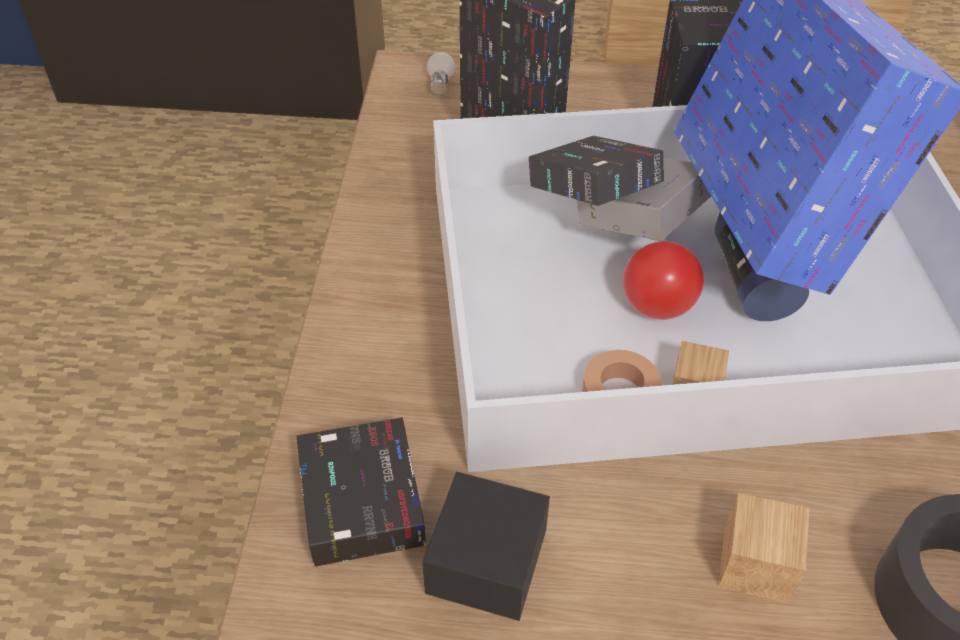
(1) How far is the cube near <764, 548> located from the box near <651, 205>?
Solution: 10.8 in
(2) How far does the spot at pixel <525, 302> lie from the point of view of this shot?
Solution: The camera is 31.5 in from the spot at pixel <525, 302>.
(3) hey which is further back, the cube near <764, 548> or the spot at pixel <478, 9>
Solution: The more distant is the spot at pixel <478, 9>.
